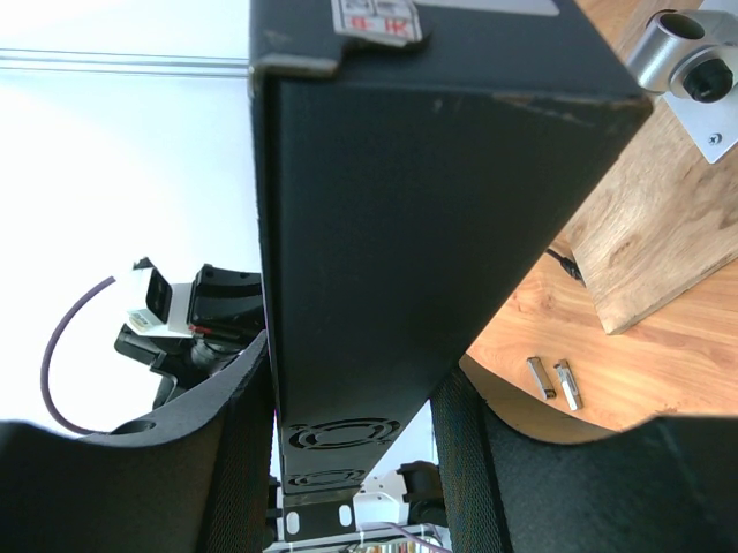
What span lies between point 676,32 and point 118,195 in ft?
3.041

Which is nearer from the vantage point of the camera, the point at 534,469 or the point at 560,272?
the point at 534,469

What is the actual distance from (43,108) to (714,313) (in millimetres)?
1100

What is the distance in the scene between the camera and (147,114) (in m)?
0.895

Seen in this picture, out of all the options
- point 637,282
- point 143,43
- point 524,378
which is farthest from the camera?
point 143,43

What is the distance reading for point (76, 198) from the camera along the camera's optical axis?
0.880 metres

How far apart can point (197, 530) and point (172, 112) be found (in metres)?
0.984

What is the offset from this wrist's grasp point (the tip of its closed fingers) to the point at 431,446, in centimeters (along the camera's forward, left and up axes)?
(88.5, -15.9, -37.9)

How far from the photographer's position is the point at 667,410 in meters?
0.369

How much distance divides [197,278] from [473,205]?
0.411 m

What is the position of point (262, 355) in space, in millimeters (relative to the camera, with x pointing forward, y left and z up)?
(113, 26, -20)

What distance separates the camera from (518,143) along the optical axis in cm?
5.3

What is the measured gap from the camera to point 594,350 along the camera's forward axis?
0.461 m

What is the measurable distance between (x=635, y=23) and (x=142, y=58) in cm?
86.0

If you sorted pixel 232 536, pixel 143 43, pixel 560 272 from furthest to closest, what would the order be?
pixel 143 43 → pixel 560 272 → pixel 232 536

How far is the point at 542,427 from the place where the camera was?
0.219 ft

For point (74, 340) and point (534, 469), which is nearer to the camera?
point (534, 469)

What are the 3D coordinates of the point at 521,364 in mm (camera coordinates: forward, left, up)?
(612, -217, -124)

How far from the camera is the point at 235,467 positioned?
0.078m

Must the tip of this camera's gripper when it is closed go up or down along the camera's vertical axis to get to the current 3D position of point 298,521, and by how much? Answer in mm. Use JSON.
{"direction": "down", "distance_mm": 128}

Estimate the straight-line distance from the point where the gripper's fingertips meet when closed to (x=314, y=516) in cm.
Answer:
17.6

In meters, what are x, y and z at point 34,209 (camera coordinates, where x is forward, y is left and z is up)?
(0.869, 0.650, 0.129)

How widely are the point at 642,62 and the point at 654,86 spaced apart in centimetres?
1.8

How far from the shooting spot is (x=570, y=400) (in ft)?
1.612

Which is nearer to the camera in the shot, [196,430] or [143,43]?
[196,430]

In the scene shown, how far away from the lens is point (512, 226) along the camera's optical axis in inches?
2.60

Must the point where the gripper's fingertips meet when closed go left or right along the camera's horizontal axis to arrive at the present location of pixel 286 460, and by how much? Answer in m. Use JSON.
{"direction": "left", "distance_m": 0.028}
